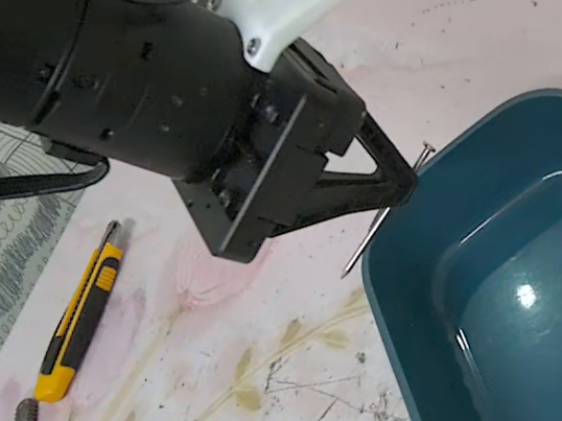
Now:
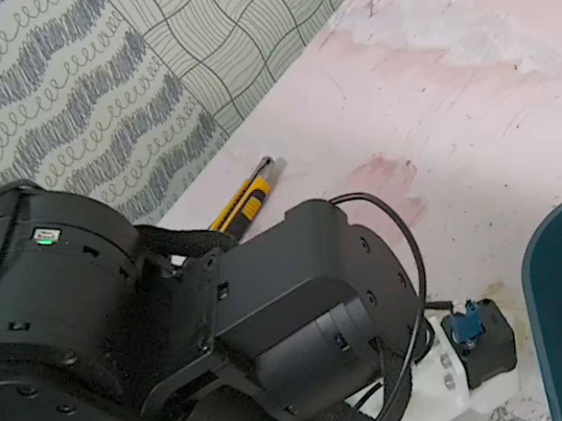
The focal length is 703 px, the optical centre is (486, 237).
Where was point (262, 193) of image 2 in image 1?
[115, 260]
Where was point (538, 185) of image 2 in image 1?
hidden
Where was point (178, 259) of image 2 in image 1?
moved
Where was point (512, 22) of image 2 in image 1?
[331, 21]
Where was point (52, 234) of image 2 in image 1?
moved
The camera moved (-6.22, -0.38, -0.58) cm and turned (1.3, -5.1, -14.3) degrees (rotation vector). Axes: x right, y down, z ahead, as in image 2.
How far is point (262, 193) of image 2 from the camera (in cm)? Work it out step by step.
Same point in image 1: (115, 260)
Lens distortion: small
Corrected for the turn = (115, 260) rotated by (-1.3, 5.1, 14.3) degrees = (195, 194)
Shift in x = 195 - 262 = -67 px
Pixels from centre = 195 - 486 = -291 px
Depth = (focal length * move right - pixels from centre * move ahead) / shift = (703 * (-6.22) - (-291) * (-0.58)) / (-67) = (-4372.66 - 168.78) / (-67) = -4541.44 / (-67) = 67.8 cm
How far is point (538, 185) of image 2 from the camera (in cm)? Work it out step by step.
Same point in image 1: hidden, so can't triangulate
Depth ≈ 54.9 cm
